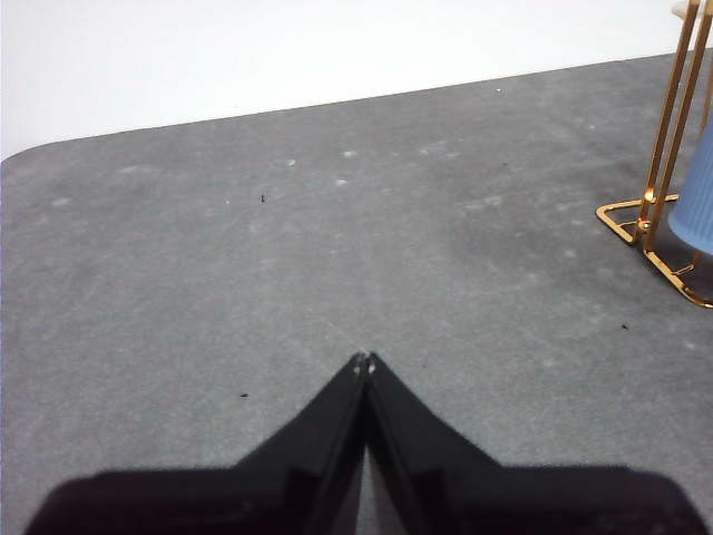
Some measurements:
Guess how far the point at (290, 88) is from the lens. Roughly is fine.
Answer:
69 cm
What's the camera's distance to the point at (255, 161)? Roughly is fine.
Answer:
55 cm
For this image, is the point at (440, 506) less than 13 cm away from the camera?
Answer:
yes
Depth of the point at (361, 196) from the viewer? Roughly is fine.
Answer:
46 cm
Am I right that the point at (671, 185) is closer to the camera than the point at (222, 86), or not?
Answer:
yes
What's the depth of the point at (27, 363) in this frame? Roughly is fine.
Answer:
32 cm
